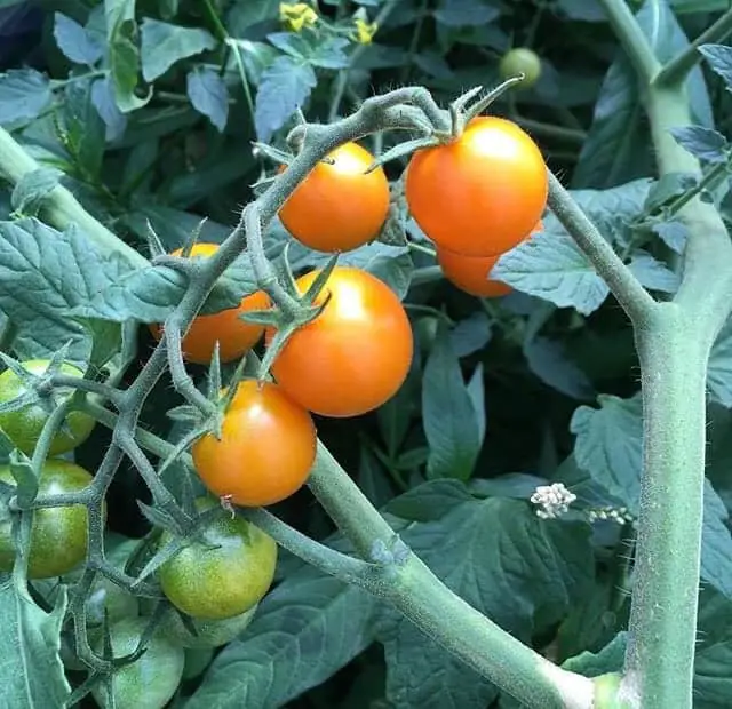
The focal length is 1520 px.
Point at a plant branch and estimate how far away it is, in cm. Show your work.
Position in the image: (601, 254)
Opposite edges: (549, 172), (649, 318)
Apparent span = √((649 − 549)² + (318 − 172)²) = 177 px
Real span ≈ 3.7 cm
Depth = focal length × real span / apparent span = 1520 × 3.7 / 177 = 31.8 cm
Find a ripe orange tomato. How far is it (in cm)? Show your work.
Position in the image: (347, 348)
Opposite edges: (312, 411), (382, 283)
Apparent span = √((382 − 312)² + (411 − 283)²) = 146 px
Real span ≈ 2.8 cm
Depth = focal length × real span / apparent span = 1520 × 2.8 / 146 = 29.2 cm
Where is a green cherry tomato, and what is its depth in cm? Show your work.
Position in the image: (220, 568)
Opposite edges: (170, 600), (270, 536)
Apparent span = √((270 − 170)² + (600 − 536)²) = 119 px
Real span ≈ 2.4 cm
Depth = focal length × real span / apparent span = 1520 × 2.4 / 119 = 30.7 cm
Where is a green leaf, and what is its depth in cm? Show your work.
Position in the image: (448, 414)
Opposite edges: (439, 327), (455, 477)
Apparent span = √((455 − 439)² + (477 − 327)²) = 151 px
Real span ≈ 3.9 cm
Depth = focal length × real span / apparent span = 1520 × 3.9 / 151 = 39.3 cm
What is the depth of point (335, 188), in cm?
28.7
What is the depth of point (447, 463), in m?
0.392
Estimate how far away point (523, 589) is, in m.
0.370
